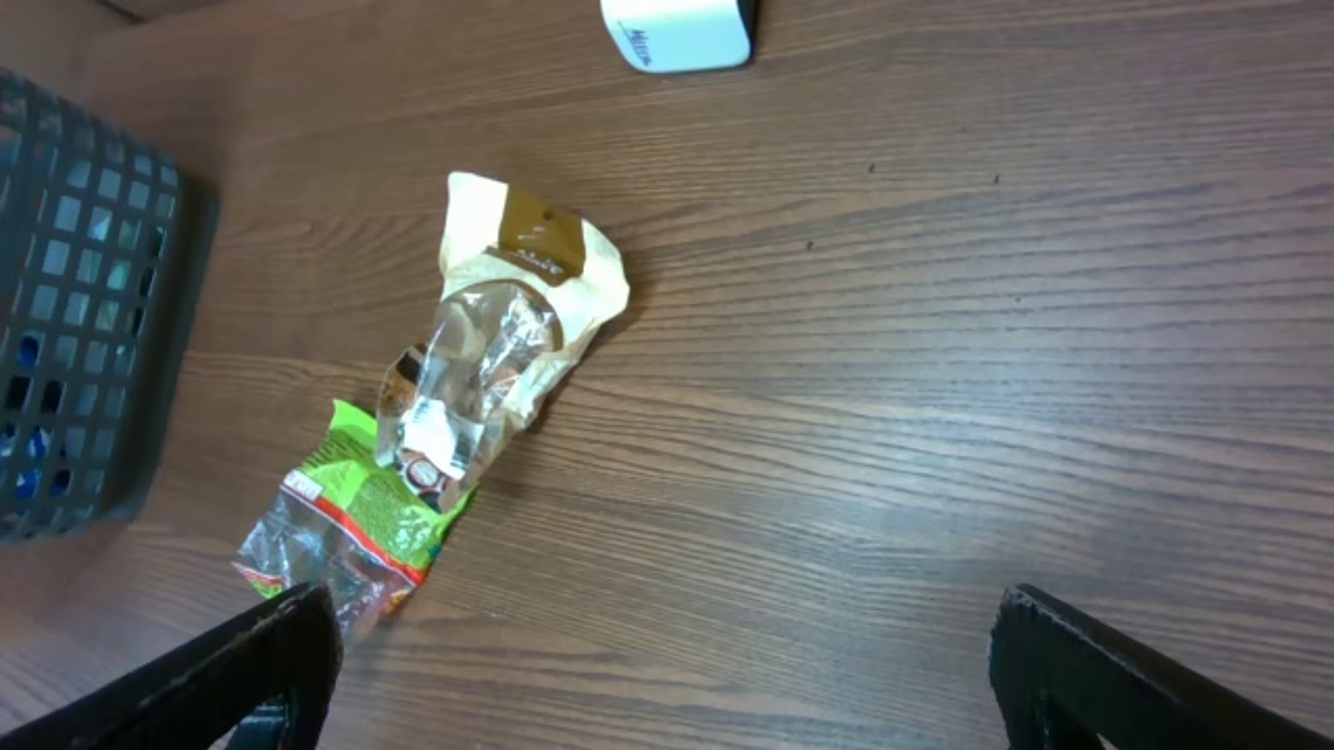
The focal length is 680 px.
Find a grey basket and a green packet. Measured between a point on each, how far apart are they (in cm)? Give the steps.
Grey basket: pixel (109, 217), depth: about 55.2 cm
Green packet: pixel (349, 532), depth: about 46.6 cm
Difference in the image plane: about 33.8 cm
Depth difference = 55.2 - 46.6 = 8.6 cm
Distance = sqrt(difference in the image plane^2 + depth difference^2) = sqrt(33.8^2 + 8.6^2) = 34.9 cm
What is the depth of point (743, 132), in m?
0.431
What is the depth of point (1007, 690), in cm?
9.1
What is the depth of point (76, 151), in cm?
52.4
